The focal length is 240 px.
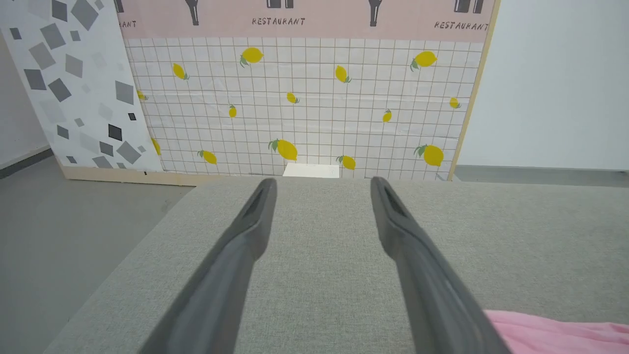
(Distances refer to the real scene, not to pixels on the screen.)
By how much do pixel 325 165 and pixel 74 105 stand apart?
0.99 metres

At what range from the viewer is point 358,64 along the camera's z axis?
0.77 meters

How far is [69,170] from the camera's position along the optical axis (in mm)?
1062

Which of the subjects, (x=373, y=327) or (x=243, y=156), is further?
(x=243, y=156)

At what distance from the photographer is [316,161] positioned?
94.0 centimetres

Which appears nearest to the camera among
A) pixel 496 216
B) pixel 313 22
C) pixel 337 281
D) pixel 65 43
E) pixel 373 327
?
pixel 373 327

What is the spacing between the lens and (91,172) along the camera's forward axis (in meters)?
1.06

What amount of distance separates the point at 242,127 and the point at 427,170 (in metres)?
0.71

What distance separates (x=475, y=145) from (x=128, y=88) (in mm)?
1392

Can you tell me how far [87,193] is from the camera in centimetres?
101.9

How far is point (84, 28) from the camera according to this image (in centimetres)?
77.1

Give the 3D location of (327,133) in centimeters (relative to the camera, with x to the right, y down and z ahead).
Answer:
(5.6, -12.5, 88.6)

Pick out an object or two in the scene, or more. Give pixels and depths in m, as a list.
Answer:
- garment (556, 332): 0.205 m

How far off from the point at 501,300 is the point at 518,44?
3.329 ft

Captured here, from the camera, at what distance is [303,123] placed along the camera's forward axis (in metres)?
0.88

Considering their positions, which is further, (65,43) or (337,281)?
(65,43)

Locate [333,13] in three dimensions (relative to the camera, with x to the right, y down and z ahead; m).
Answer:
(0.065, -0.456, 0.711)

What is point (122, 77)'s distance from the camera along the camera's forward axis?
842mm
